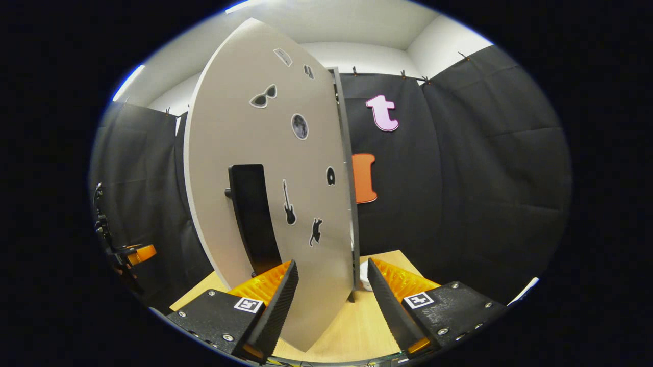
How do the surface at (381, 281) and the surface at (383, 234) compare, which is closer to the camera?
The surface at (381, 281).
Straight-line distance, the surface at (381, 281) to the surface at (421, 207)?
1.021 m.
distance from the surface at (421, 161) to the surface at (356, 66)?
0.925 m.
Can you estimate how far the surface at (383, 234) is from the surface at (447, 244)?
0.493 m.
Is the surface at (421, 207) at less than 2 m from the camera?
Yes.
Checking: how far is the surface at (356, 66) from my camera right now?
0.893 m.
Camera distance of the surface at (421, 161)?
0.920 m.
